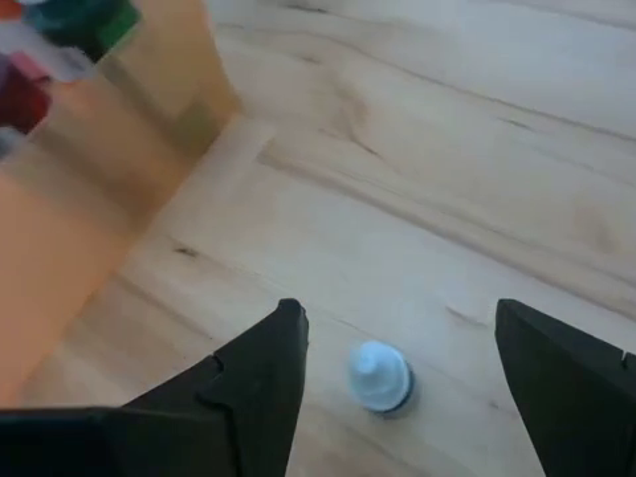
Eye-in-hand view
> What width must the gripper clear to close on the upright food coloring bottle (mm)? Leave out the unit.
17
> which is nearer, the upright food coloring bottle or the orange mat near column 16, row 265
upright food coloring bottle
> Any idea how far the upright food coloring bottle near column 380, row 375 is from the orange mat (mm)? Leave out the unit.
139
